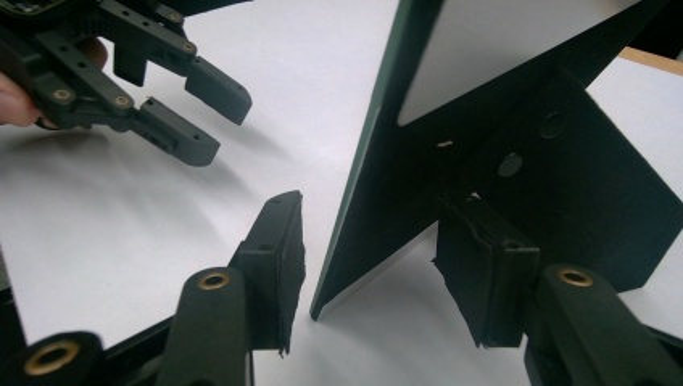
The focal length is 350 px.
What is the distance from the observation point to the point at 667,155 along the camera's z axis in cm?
24.6

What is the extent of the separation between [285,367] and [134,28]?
19.7 cm

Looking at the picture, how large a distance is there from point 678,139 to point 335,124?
25.5cm

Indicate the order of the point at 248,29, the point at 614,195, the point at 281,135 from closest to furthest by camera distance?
the point at 614,195
the point at 281,135
the point at 248,29

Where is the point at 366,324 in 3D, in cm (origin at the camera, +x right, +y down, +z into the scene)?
(1.2, 6.1, 16.1)

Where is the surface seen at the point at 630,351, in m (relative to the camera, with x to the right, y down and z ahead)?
(0.042, 0.023, 0.050)

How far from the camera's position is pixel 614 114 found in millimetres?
282

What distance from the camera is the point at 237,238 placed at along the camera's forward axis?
0.636 ft

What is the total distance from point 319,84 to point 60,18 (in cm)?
18.1

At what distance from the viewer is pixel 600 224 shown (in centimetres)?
14.4

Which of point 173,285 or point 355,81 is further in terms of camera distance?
point 355,81

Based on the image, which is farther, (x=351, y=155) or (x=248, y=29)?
(x=248, y=29)

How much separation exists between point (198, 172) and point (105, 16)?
10.0cm

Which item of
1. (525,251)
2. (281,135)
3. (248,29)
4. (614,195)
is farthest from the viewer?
(248,29)

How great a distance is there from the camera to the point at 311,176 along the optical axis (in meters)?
0.229

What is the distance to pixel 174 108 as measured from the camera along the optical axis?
0.280 meters

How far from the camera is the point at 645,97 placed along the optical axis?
300 mm

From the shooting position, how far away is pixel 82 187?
21.8 centimetres

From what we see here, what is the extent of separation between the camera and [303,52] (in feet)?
1.150

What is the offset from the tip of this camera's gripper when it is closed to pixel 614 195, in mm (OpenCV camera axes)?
(100, -5, 25)

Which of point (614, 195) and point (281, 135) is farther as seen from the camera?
point (281, 135)

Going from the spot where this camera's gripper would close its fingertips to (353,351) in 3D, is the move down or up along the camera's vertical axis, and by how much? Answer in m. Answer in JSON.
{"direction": "down", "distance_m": 0.063}

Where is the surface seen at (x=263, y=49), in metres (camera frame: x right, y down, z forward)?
(-0.079, -0.146, 0.354)

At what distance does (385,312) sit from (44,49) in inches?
8.21

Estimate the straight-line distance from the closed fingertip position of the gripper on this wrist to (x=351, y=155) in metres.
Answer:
0.136

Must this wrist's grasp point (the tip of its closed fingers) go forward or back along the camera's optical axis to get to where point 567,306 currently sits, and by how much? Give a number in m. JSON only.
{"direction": "back", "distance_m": 0.054}

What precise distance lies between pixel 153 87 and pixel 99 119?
14.0cm
